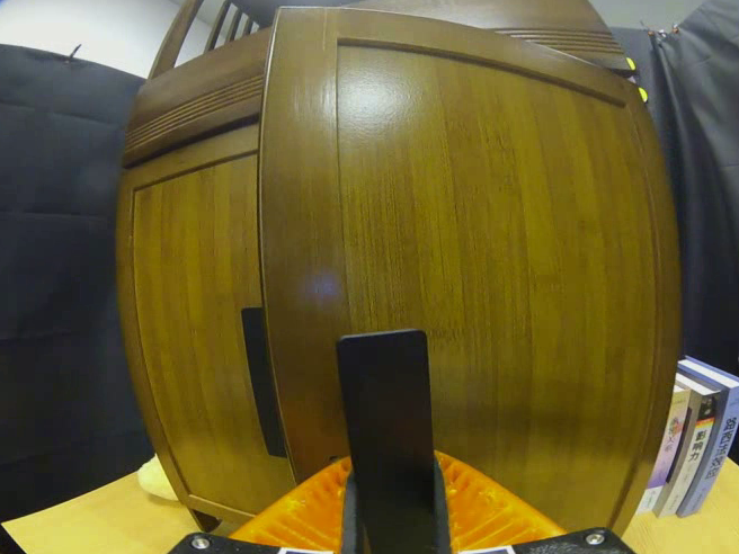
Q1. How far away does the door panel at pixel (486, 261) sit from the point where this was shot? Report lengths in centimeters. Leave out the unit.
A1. 16.7

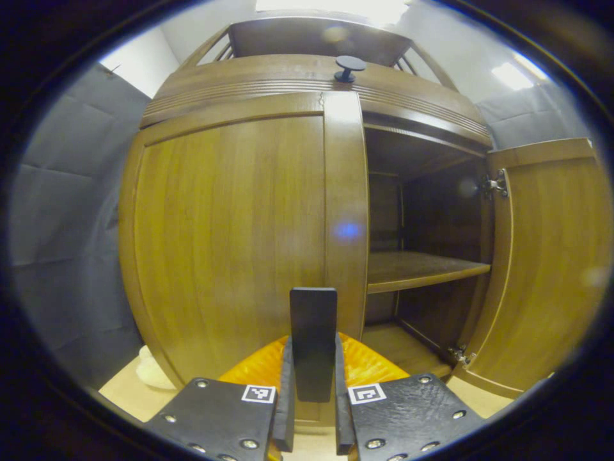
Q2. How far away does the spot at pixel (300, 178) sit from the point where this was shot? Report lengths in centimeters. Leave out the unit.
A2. 20.1

